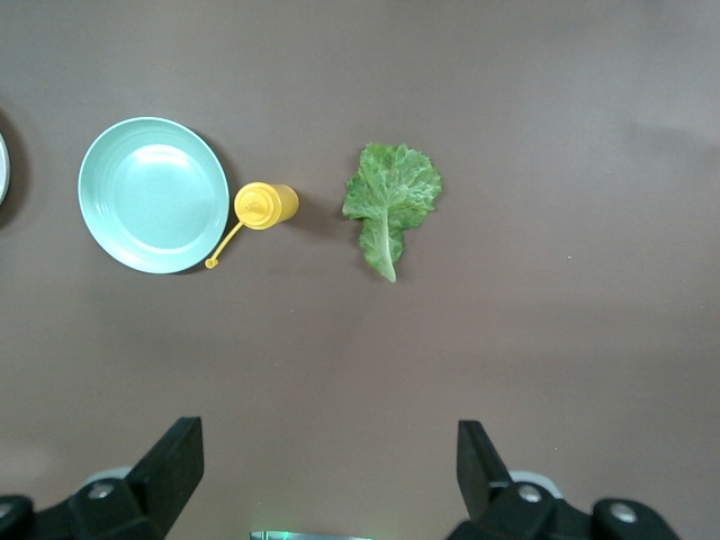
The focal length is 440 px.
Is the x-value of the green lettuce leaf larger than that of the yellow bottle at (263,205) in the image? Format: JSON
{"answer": "yes"}
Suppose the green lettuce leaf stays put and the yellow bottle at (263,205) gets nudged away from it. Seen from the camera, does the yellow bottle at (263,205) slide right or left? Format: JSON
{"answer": "left"}
